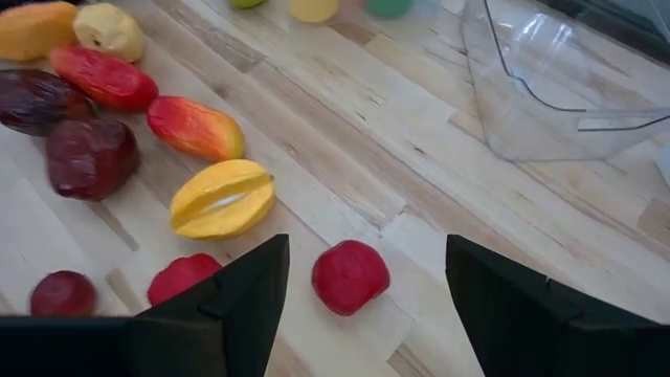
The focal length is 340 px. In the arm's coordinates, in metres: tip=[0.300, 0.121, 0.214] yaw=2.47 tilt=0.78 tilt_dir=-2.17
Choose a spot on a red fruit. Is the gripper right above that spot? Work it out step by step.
Red fruit: pixel (351, 274)
Spot straight below the gripper: (363, 303)
Error right in the picture ≈ -0.009 m
Error up in the picture ≈ 0.021 m
Picture right, in the arm's axes = (cos(yaw), sin(yaw)) = (cos(2.47), sin(2.47)) = (-0.783, 0.622)
Picture up, in the arm's axes = (-sin(yaw), cos(yaw)) = (-0.622, -0.783)
Move = error right × picture right + error up × picture up = -0.009 × (-0.783, 0.622) + 0.021 × (-0.622, -0.783) = (-0.006, -0.022) m
Goal = tip + move = (0.300, 0.121) + (-0.006, -0.022) = (0.294, 0.099) m
Distance to move = √((-0.006)² + (-0.022)²) = 0.023 m
Lined up (within 0.02 m)? 0.023 ≥ 0.02, so no
